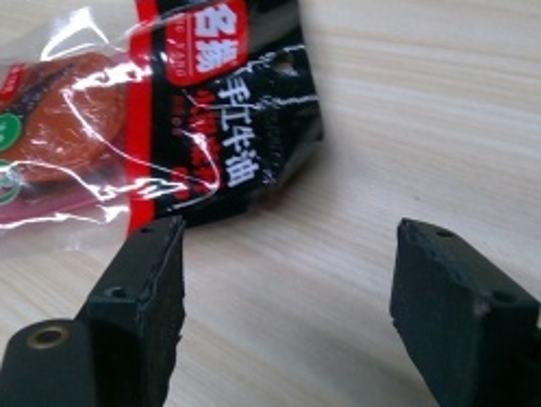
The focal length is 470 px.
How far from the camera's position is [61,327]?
67 millimetres

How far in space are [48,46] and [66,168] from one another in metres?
0.080

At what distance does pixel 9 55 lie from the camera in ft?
0.684

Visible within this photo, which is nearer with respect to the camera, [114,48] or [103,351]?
[103,351]

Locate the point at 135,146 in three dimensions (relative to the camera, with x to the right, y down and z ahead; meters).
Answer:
(-0.047, -0.020, 0.163)

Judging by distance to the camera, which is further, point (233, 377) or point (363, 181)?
point (363, 181)

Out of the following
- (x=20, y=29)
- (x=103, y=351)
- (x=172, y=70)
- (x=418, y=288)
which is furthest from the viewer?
(x=20, y=29)

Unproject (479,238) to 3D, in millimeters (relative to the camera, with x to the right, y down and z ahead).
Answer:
(58, 10, 134)

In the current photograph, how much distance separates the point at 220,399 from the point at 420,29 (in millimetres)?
142

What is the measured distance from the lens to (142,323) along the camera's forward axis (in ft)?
0.222

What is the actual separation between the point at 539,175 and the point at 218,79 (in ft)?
0.356

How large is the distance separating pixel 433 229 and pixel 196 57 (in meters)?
0.122

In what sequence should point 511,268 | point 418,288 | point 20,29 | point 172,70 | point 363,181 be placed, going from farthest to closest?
point 20,29
point 172,70
point 363,181
point 511,268
point 418,288

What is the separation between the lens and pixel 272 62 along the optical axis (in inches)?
6.82

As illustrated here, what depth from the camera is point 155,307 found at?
7.4 centimetres

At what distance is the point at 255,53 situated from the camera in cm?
17.7

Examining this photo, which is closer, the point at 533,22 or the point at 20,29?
the point at 533,22

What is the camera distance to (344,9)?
0.189 m

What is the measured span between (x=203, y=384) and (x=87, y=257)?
2.46 inches

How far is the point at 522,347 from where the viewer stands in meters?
0.070

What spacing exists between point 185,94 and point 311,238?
73 millimetres

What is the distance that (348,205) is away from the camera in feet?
0.484

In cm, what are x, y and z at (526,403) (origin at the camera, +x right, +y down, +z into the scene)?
(3.7, 2.9, 6.9)
